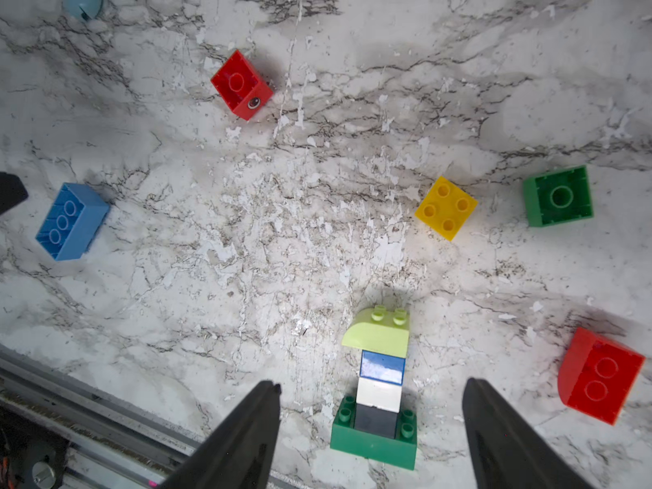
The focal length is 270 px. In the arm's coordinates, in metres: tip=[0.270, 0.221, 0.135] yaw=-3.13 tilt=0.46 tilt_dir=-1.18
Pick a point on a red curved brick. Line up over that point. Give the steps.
Red curved brick: pixel (600, 374)
Going straight down, the gripper lands at: (394, 303)
Error right in the image: about 0.135 m
Error up in the image: about -0.030 m
Image right, in the arm's axes = (cos(yaw), sin(yaw)) = (cos(-3.13), sin(-3.13)) = (-1.000, -0.012)
Image up, in the arm's axes = (-sin(yaw), cos(yaw)) = (0.012, -1.000)
Move = error right * image right + error up * image up = 0.135 * (-1.000, -0.012) + (-0.030) * (0.012, -1.000) = (-0.135, 0.028) m
New position = tip + move = (0.270, 0.221) + (-0.135, 0.028) = (0.135, 0.249) m
Distance to move = sqrt((-0.135)^2 + 0.028^2) = 0.138 m
Lined up already (within 0.02 m)? 0.138 >= 0.02, so no
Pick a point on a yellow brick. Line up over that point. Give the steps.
Yellow brick: pixel (446, 208)
Going straight down, the gripper lands at: (394, 303)
Error right in the image: about 0.037 m
Error up in the image: about 0.071 m
Image right, in the arm's axes = (cos(yaw), sin(yaw)) = (cos(-3.13), sin(-3.13)) = (-1.000, -0.012)
Image up, in the arm's axes = (-sin(yaw), cos(yaw)) = (0.012, -1.000)
Move = error right * image right + error up * image up = 0.037 * (-1.000, -0.012) + 0.071 * (0.012, -1.000) = (-0.036, -0.071) m
New position = tip + move = (0.270, 0.221) + (-0.036, -0.071) = (0.234, 0.150) m
Distance to move = sqrt((-0.036)^2 + (-0.071)^2) = 0.080 m
Lined up already (within 0.02 m)? 0.080 >= 0.02, so no
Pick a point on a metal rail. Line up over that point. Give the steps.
Metal rail: pixel (56, 401)
Going straight down, the gripper lands at: (394, 303)
Error right in the image: about -0.374 m
Error up in the image: about -0.126 m
Image right, in the arm's axes = (cos(yaw), sin(yaw)) = (cos(-3.13), sin(-3.13)) = (-1.000, -0.012)
Image up, in the arm's axes = (-sin(yaw), cos(yaw)) = (0.012, -1.000)
Move = error right * image right + error up * image up = -0.374 * (-1.000, -0.012) + (-0.126) * (0.012, -1.000) = (0.372, 0.130) m
New position = tip + move = (0.270, 0.221) + (0.372, 0.130) = (0.642, 0.351) m
Distance to move = sqrt(0.372^2 + 0.130^2) = 0.394 m
Lined up already (within 0.02 m)? 0.394 >= 0.02, so no
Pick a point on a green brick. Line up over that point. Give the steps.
Green brick: pixel (558, 197)
Going straight down, the gripper lands at: (394, 303)
Error right in the image: about 0.111 m
Error up in the image: about 0.077 m
Image right, in the arm's axes = (cos(yaw), sin(yaw)) = (cos(-3.13), sin(-3.13)) = (-1.000, -0.012)
Image up, in the arm's axes = (-sin(yaw), cos(yaw)) = (0.012, -1.000)
Move = error right * image right + error up * image up = 0.111 * (-1.000, -0.012) + 0.077 * (0.012, -1.000) = (-0.110, -0.078) m
New position = tip + move = (0.270, 0.221) + (-0.110, -0.078) = (0.160, 0.143) m
Distance to move = sqrt((-0.110)^2 + (-0.078)^2) = 0.135 m
Lined up already (within 0.02 m)? 0.135 >= 0.02, so no
